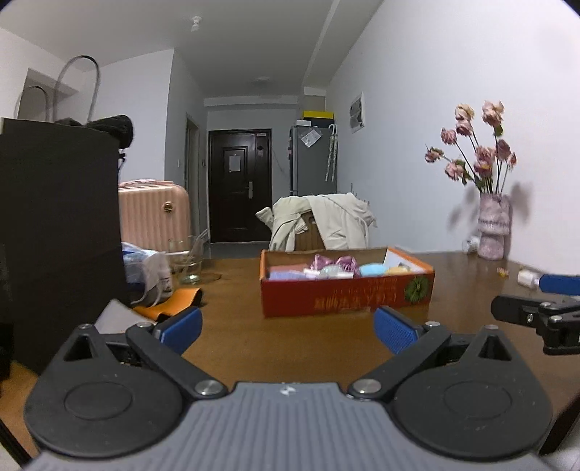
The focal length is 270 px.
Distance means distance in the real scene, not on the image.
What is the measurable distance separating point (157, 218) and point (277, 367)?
20.21 inches

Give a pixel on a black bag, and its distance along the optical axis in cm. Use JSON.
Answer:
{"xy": [58, 232], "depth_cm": 26.4}

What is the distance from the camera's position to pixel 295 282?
0.440m

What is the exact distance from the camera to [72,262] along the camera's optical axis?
0.960 ft

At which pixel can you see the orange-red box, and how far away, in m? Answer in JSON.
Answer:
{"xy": [346, 295], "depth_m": 0.453}

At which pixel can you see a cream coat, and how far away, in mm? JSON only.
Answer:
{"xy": [326, 221], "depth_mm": 1389}

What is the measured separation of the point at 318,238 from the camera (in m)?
1.395

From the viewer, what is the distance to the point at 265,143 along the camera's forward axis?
4.771 m

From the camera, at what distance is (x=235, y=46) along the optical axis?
98.68 inches

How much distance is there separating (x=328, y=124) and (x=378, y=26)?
5.383ft

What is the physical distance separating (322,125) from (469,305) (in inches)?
125.87

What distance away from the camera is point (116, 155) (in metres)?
0.387

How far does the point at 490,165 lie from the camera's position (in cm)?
69.3

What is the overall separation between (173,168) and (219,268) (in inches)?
105.13

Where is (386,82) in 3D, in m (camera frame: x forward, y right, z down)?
(1.695, 0.729, -1.203)

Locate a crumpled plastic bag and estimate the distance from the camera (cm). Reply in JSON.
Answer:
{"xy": [146, 266], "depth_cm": 54.6}

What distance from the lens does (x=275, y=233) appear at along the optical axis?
1.384 meters

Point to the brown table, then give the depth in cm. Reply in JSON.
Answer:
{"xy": [290, 347], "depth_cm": 35.9}

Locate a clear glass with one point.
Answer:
(190, 259)

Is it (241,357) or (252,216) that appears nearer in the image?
(241,357)

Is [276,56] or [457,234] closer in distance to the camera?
[457,234]

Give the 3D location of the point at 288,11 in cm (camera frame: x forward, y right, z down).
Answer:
(185.7, -1.1, -216.9)

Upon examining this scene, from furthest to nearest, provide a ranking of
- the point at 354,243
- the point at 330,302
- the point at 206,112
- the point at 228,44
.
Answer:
the point at 206,112
the point at 228,44
the point at 354,243
the point at 330,302
